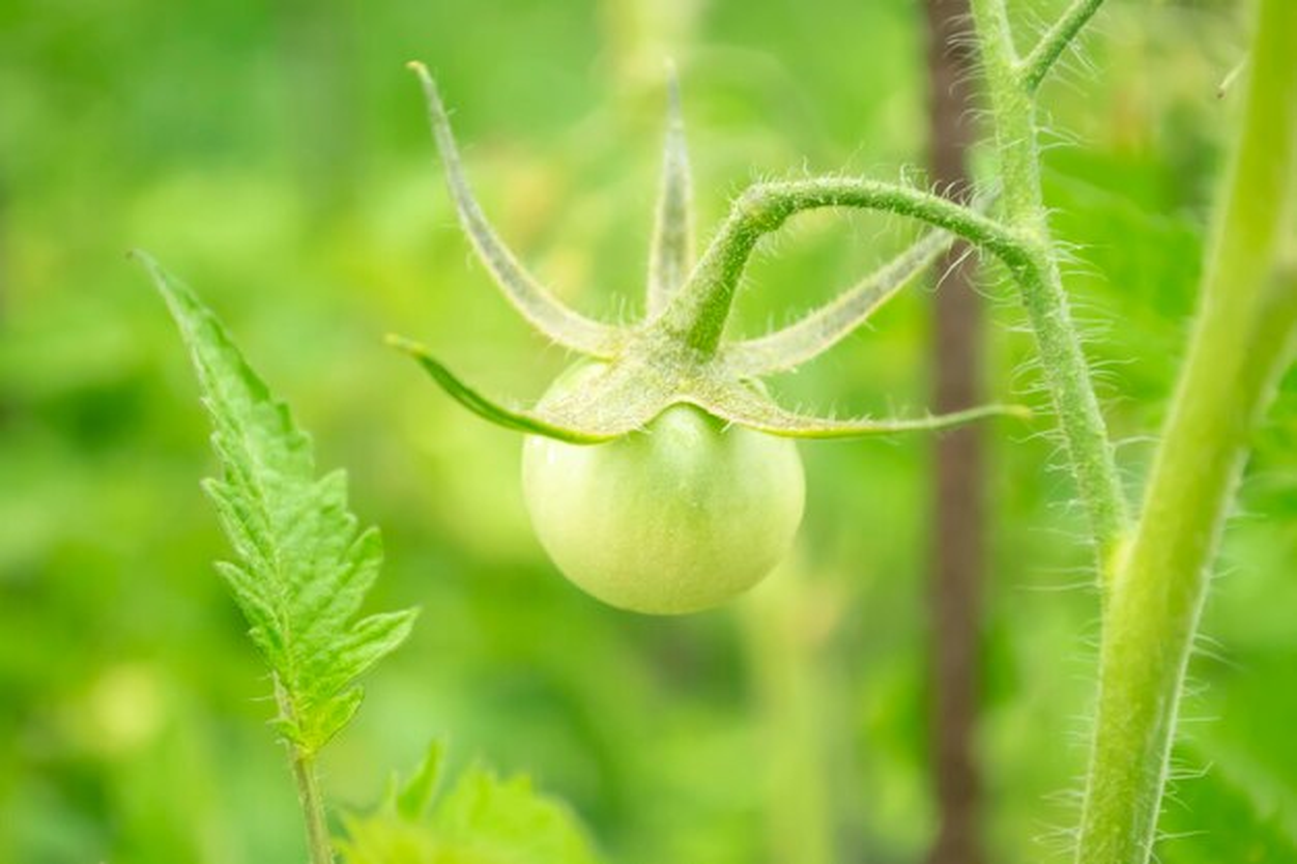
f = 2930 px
What's the camera's distance to the serrated green leaf seen at <286, 539>, in centimetres? Just the number. 19.3
Tell me how far into the scene the tomato calyx sits, measured from the camera. Use centimetres. Just the number. 20.9
How do the green tomato and the spot at pixel <1173, 262> compare, which is closer to the camera? green tomato
delta depth the spot at pixel <678, 411> vs the spot at pixel <1237, 231>, in centimetres? Just the number. 3.1
how far is it the serrated green leaf seen at <286, 539> to the green tomato seen at <666, 508>
Use centimetres. Just the number. 2.6
In this picture, how far from the camera is the spot at pixel <1111, 531>, in centimetres? Just the number. 18.6
Taking depth into account, what's the distance between the spot at pixel <678, 411> and the tomato calyx seen at <682, 311>, in centimetres? Just the number. 0.8
